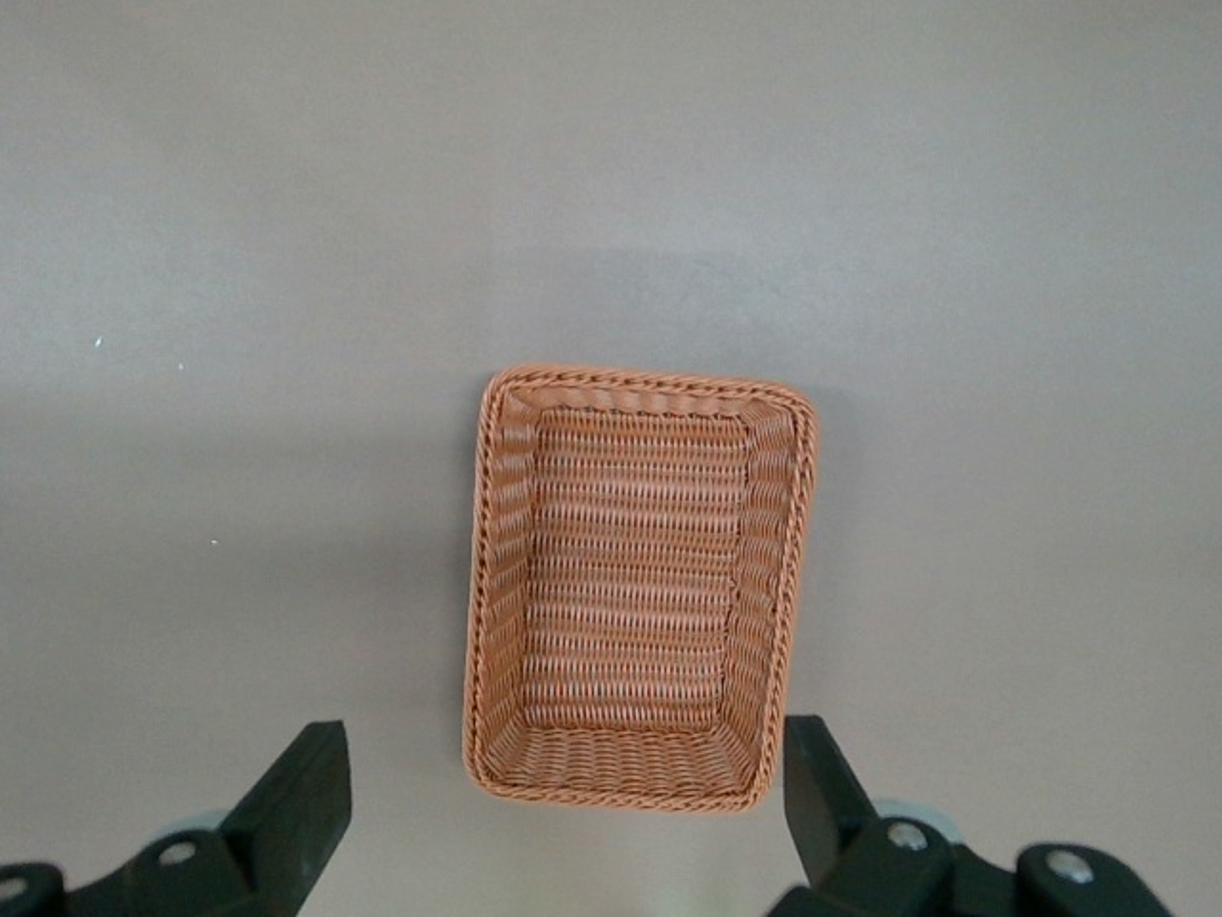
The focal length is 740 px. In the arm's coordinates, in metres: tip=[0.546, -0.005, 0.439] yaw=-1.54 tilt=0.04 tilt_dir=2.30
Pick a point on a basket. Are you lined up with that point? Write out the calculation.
Basket: at (642, 497)
Going straight down, the gripper lands at: (612, 459)
Offset right in the image ≈ 0.023 m
Offset up in the image ≈ -0.031 m
Image right, in the arm's axes = (cos(yaw), sin(yaw)) = (cos(-1.54), sin(-1.54)) = (0.031, -1.000)
Image up, in the arm's axes = (-sin(yaw), cos(yaw)) = (1.000, 0.031)
Move = offset right · image right + offset up · image up = 0.023 · (0.031, -1.000) + (-0.031) · (1.000, 0.031) = (-0.030, -0.024) m
New position = tip + move = (0.546, -0.005) + (-0.030, -0.024) = (0.516, -0.029) m
Distance to move = √((-0.030)² + (-0.024)²) = 0.038 m
Lined up (within 0.02 m)? 0.038 ≥ 0.02, so no
